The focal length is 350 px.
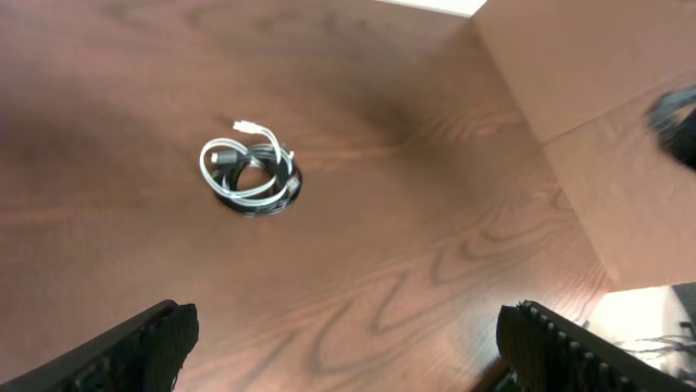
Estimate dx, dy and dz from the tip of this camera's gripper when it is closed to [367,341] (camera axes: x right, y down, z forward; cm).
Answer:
(2.2, 14.8, 34.9)

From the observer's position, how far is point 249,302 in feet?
1.254

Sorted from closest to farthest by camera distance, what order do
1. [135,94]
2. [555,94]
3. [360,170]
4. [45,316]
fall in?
[45,316] < [135,94] < [360,170] < [555,94]

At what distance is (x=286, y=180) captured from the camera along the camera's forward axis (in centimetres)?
42.1

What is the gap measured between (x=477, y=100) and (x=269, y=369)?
2.392 feet

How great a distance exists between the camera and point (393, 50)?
0.710m

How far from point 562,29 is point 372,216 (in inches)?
27.88

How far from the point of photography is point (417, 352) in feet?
1.574

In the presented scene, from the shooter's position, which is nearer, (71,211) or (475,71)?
(71,211)

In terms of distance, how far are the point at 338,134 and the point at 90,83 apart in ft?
1.024

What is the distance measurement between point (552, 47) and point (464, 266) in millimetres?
627

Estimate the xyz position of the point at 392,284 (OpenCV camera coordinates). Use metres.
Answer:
(0.059, 0.124, 0.498)

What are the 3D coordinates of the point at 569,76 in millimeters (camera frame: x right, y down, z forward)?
(529, -289, 846)

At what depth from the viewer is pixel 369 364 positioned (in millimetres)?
433

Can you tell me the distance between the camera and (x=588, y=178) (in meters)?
0.863

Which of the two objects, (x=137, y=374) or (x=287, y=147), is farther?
(x=287, y=147)

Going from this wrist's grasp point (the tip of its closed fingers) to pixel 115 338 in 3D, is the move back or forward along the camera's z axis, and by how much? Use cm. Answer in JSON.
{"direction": "back", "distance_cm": 2.4}

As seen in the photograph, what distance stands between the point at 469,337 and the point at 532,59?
2.389 ft

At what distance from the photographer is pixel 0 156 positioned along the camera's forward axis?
0.310 meters

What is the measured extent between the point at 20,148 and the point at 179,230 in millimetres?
154

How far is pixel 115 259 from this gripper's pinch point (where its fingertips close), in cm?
32.2

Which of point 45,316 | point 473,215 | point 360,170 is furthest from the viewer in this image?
point 473,215

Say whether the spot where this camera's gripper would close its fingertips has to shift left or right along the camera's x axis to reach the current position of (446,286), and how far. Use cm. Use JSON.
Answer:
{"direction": "right", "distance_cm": 15.2}

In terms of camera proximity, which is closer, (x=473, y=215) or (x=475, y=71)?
(x=473, y=215)

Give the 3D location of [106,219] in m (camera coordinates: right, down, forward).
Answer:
(-0.235, 0.022, 0.336)

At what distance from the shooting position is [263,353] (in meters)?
0.371

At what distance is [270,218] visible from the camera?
431 mm
